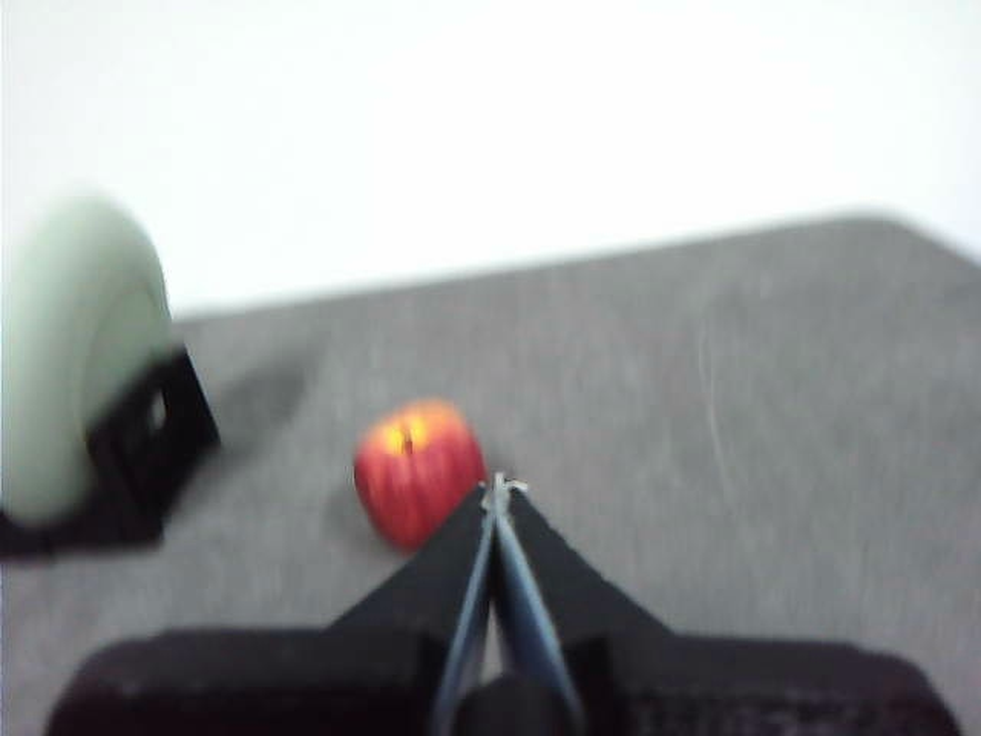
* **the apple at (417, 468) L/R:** Left.
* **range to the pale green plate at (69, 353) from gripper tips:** 13 inches.
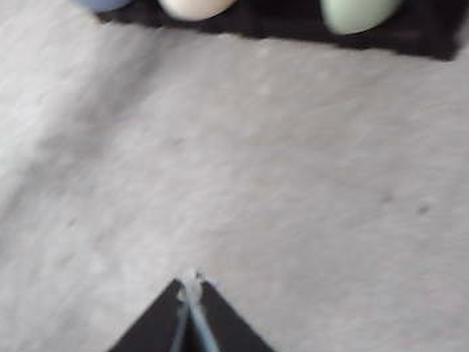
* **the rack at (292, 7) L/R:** Right.
